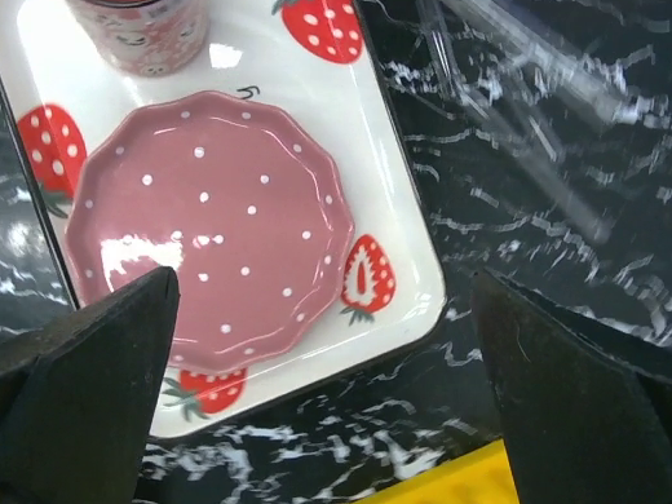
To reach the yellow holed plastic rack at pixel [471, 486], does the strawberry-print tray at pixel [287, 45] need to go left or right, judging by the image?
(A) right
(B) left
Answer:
A
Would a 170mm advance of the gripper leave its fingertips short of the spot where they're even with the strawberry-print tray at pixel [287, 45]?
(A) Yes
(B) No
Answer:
A
